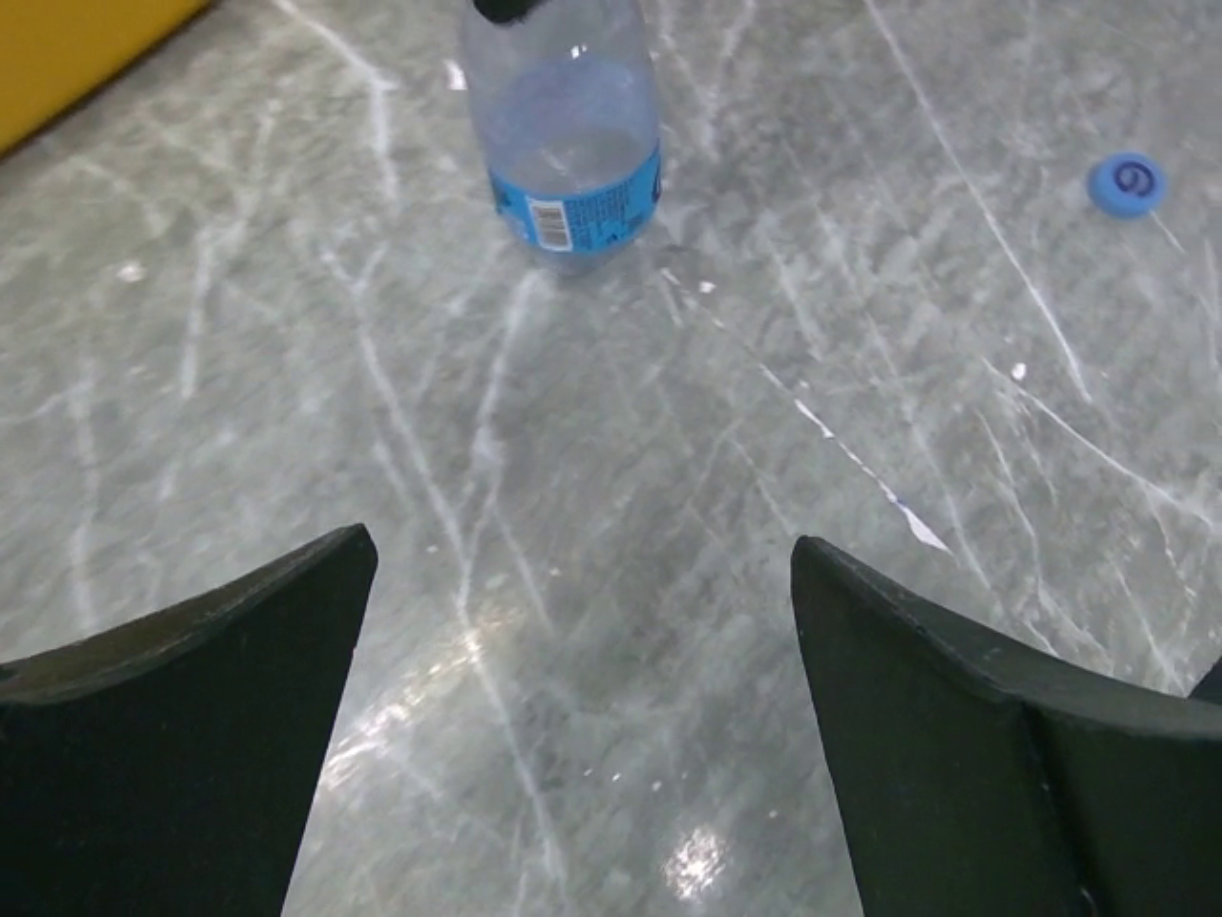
Suppose someone pokes the small round blue plastic cap seen at x=1127, y=186 so it slides left in the picture; does it go toward the centre or away from the centre of the frame?
Answer: Toward the centre.
If a robot correctly reported which side of the bottle seen at x=562, y=90 the small round blue plastic cap seen at x=1127, y=186 is on, what did it report, right or left?
Answer: Right.
